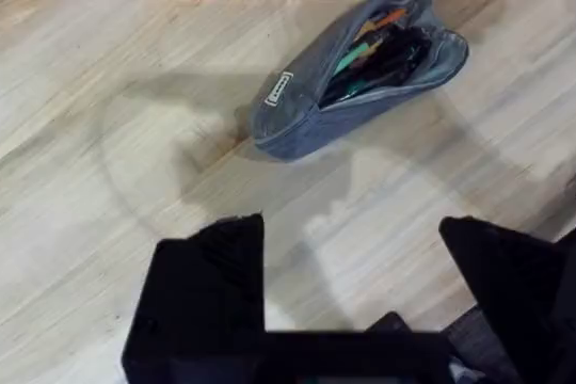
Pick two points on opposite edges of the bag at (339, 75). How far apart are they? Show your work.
Physical size ≈ 22.7 cm
Edge pixels: (249, 123), (441, 23)
Size in pixels = √((441 - 249)² + (123 - 23)²) = 216 px
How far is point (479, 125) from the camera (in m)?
0.48
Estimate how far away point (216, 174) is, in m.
0.44
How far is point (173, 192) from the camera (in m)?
0.44
